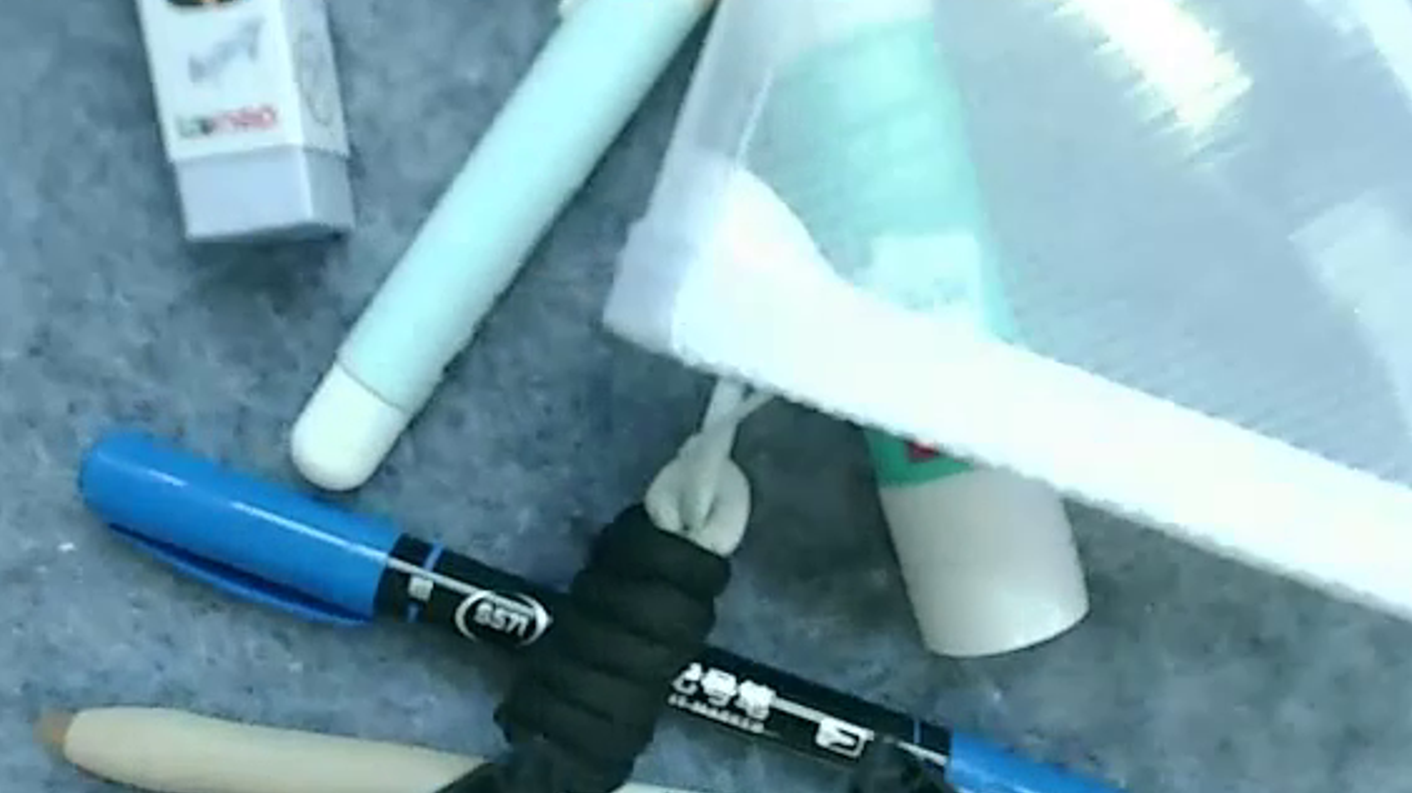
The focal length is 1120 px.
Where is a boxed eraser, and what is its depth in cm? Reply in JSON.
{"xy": [239, 31], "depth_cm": 12.1}
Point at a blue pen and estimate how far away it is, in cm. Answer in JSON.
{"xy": [304, 556], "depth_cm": 14.0}
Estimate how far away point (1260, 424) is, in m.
0.138
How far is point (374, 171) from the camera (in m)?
0.138
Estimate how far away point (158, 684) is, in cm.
15.6
